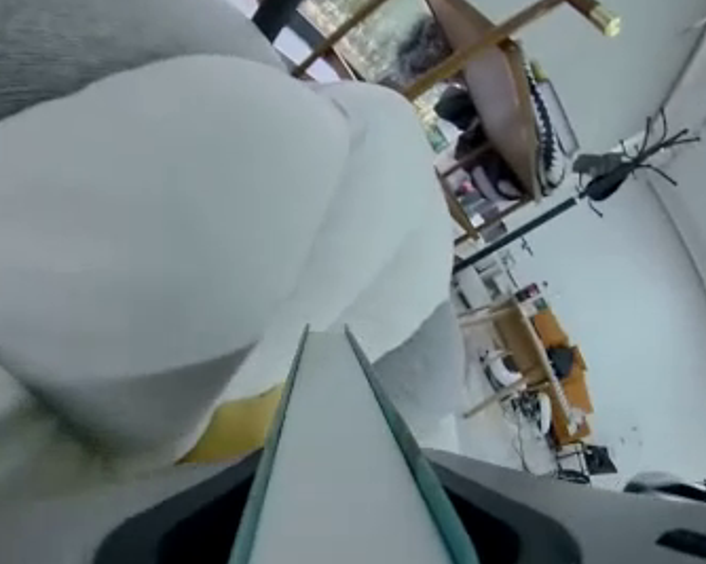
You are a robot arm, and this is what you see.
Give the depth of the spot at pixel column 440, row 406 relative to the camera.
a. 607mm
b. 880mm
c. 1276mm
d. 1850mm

a

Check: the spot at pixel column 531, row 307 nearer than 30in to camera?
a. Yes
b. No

b

